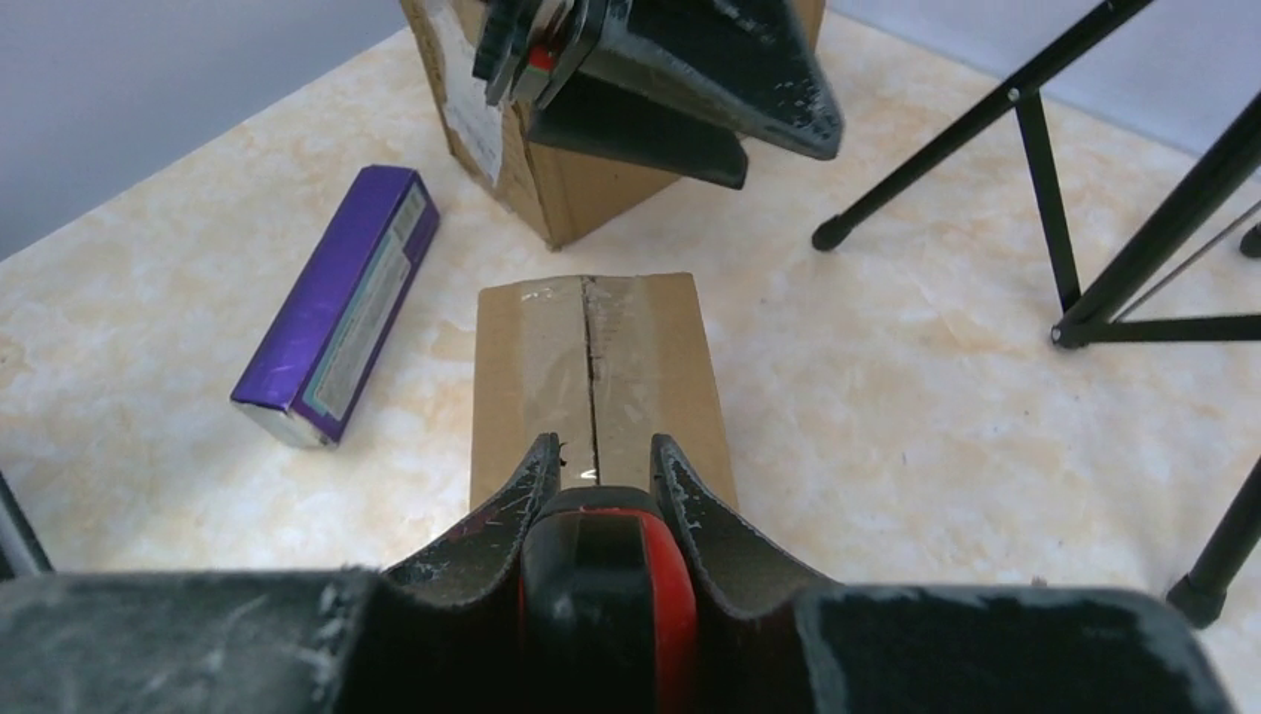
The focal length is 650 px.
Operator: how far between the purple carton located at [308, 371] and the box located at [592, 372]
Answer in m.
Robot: Best guess: 0.191m.
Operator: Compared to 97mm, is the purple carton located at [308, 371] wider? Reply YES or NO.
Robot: NO
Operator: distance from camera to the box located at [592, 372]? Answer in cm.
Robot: Roughly 24.7cm from the viewpoint.
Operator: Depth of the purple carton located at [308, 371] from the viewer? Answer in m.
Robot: The depth is 0.350m.
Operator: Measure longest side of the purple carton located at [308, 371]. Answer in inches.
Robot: It measures roughly 7.4in.
